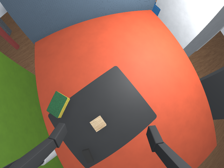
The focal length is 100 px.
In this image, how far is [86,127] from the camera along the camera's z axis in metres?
0.386

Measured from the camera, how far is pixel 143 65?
0.472m

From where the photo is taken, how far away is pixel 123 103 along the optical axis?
42.0 centimetres

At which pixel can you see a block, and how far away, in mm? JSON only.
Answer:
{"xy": [98, 123], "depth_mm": 352}

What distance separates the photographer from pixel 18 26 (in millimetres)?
1385

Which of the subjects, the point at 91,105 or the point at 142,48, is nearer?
the point at 91,105

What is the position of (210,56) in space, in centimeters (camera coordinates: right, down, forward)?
(198.3, -55.3, 134.3)

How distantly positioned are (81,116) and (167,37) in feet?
2.140

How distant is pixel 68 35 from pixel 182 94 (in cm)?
69.4

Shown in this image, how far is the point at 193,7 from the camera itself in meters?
0.451

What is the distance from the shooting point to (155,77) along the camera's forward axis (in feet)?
1.505

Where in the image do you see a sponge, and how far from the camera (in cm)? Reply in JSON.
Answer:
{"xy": [58, 104], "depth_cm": 37.0}

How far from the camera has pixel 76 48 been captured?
485mm

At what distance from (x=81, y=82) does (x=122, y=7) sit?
0.538 metres

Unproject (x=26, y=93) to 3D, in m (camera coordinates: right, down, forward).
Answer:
(-0.668, 0.079, 0.616)

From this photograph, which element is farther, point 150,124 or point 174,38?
point 174,38

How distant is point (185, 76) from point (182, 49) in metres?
0.189

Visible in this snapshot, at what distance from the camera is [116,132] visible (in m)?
0.385

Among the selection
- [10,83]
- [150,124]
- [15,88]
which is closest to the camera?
[150,124]
